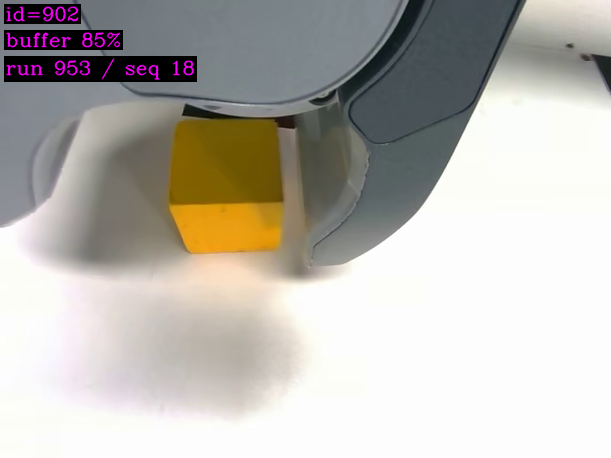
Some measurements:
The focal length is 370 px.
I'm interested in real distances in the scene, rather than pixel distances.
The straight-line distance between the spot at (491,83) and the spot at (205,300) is 22 cm.
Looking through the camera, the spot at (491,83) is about 24 cm away.
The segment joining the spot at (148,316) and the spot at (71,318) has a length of 3 cm.
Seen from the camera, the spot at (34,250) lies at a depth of 16 cm.
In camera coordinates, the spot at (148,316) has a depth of 15 cm.
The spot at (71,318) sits 14 cm from the camera.
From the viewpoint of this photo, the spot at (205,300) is 15 cm away.
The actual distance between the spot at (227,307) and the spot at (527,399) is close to 13 cm.
